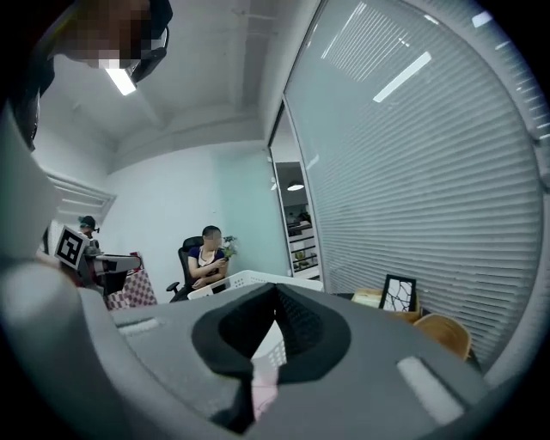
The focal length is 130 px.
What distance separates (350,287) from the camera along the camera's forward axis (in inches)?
27.17

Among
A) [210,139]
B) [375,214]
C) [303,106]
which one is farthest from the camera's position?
[210,139]

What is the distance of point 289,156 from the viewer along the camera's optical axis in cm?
225.3

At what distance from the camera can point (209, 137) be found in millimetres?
1824

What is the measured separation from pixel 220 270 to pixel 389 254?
1.462 m

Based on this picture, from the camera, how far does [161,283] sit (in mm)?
1493

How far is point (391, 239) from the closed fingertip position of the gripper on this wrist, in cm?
58.0

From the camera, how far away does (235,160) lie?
1.847 m

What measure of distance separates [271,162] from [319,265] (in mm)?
1662

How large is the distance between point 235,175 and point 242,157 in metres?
0.328

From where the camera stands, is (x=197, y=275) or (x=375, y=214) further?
(x=197, y=275)

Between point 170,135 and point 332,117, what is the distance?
2.615m

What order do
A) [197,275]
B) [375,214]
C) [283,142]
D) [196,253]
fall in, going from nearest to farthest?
[375,214] < [197,275] < [196,253] < [283,142]

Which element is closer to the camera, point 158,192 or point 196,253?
point 196,253

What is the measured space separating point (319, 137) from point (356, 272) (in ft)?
2.854

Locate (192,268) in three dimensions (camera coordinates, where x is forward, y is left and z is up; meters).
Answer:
(1.141, 0.833, -0.487)

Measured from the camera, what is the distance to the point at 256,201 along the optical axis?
1.868 metres

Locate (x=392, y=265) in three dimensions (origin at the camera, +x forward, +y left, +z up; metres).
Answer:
(0.422, -0.498, -0.189)

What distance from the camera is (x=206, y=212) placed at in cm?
171.7

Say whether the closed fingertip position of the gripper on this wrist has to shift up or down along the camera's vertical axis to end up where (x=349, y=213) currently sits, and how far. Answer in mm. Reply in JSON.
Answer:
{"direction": "up", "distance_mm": 91}

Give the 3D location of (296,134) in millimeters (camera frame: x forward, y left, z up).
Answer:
(1002, -183, 754)

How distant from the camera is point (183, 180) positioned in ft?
5.469

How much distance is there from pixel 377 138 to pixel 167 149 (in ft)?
8.938

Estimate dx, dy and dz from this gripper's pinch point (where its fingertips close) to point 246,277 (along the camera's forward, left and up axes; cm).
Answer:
(41.7, 11.7, -19.0)

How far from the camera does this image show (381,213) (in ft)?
1.510

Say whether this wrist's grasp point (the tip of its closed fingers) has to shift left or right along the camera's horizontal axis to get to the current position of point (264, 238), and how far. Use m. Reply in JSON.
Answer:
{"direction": "left", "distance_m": 0.151}

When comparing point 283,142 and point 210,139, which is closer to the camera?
point 210,139
